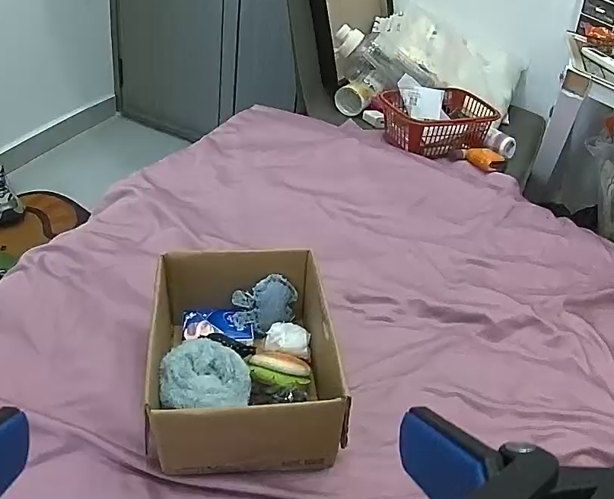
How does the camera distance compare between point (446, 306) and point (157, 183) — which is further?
point (157, 183)

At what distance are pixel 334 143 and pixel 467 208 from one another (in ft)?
0.774

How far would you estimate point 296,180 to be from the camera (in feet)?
2.632

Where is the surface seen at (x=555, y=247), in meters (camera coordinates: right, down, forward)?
(0.352, -0.006, 0.747)

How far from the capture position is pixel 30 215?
1.374 m

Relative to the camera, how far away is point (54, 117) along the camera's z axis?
1.644 metres

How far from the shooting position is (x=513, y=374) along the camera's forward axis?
558 millimetres

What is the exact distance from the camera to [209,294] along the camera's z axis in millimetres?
565

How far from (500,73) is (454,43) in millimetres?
121

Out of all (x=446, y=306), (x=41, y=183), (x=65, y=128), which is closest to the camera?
(x=446, y=306)

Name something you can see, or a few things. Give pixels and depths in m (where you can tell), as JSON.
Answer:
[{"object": "rolled grey-blue towel", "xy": [205, 373], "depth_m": 0.454}, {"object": "red basket", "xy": [440, 129], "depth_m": 0.920}, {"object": "burger-shaped toy", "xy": [282, 366], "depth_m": 0.498}, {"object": "grey plush", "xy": [265, 295], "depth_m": 0.550}, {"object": "cardboard box", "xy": [246, 439], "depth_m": 0.411}, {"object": "blue packet", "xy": [217, 324]}]

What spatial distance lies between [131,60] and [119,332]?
4.766 feet

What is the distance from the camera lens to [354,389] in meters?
0.528

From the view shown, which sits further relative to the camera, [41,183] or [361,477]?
[41,183]

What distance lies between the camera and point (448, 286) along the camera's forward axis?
66.1cm

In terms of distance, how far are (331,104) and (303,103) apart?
0.066 m

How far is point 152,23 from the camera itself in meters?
1.635

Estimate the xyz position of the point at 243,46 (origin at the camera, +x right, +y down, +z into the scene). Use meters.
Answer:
(-0.168, -0.575, 1.531)
